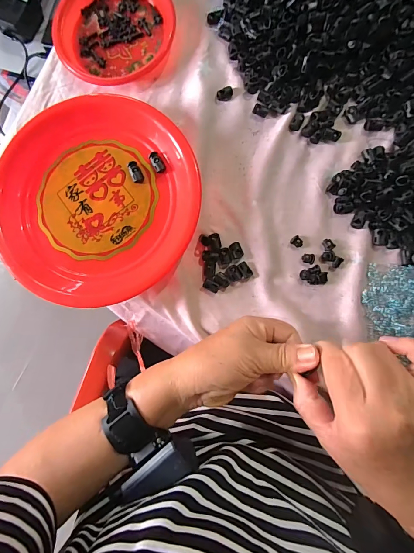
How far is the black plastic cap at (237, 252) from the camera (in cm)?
37.5
